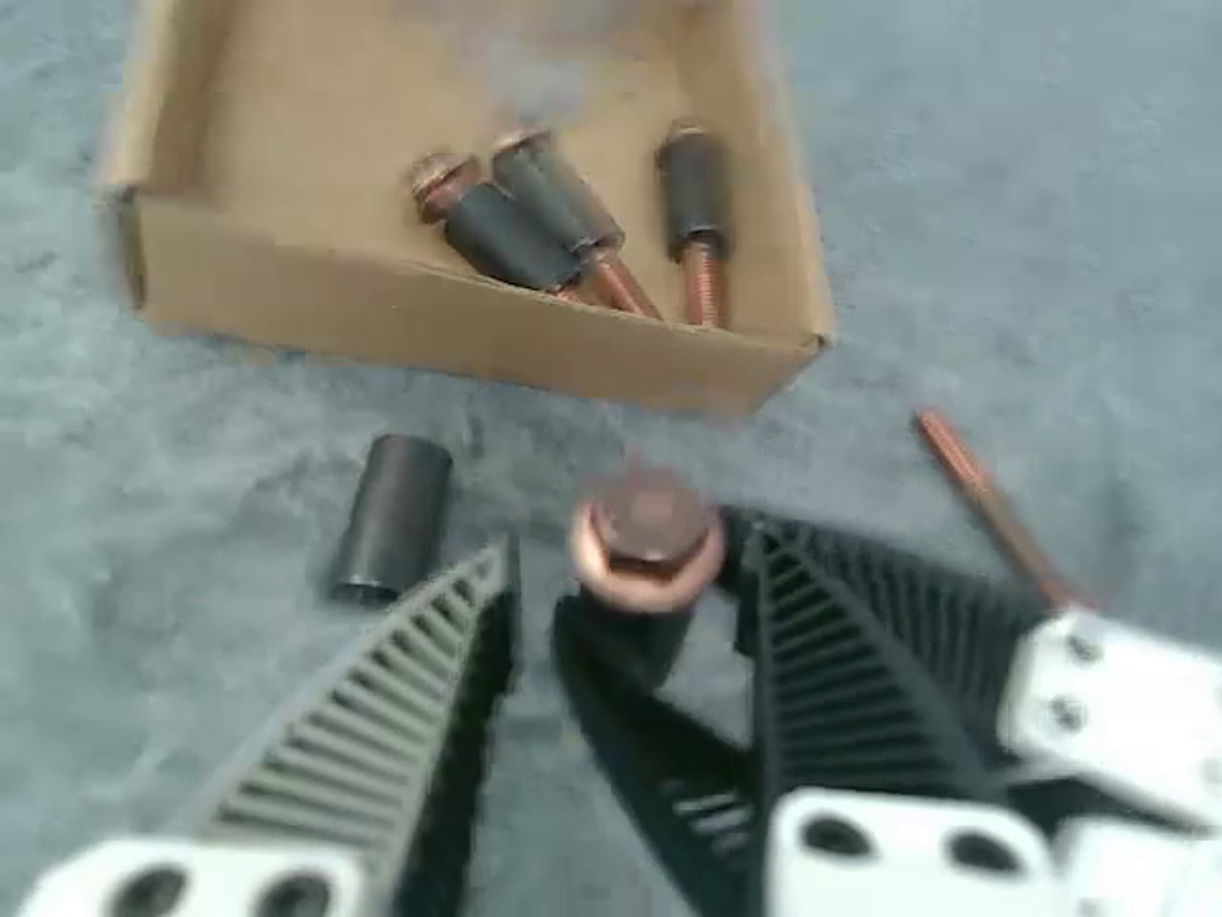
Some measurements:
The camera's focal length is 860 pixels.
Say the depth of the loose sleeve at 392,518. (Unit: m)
0.152 metres
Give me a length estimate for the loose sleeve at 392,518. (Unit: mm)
32 millimetres
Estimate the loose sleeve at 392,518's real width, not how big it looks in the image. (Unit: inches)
0.6 inches
